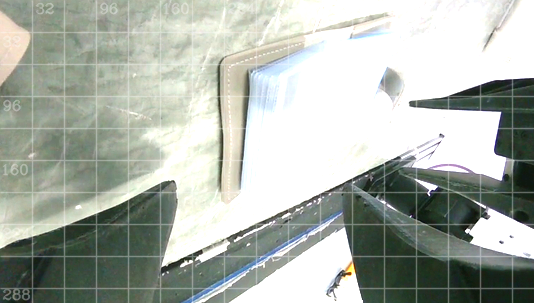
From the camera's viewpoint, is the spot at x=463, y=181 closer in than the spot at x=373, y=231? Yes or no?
no
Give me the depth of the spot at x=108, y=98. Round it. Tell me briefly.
12 cm or so.
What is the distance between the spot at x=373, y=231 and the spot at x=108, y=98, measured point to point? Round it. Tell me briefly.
It comes to 11 cm.
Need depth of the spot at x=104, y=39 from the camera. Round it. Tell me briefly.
It's 11 cm away.
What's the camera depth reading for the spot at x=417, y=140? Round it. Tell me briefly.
56 cm.
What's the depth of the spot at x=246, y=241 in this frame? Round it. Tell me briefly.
29 cm, roughly.
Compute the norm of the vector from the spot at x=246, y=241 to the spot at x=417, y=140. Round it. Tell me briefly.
Roughly 41 cm.
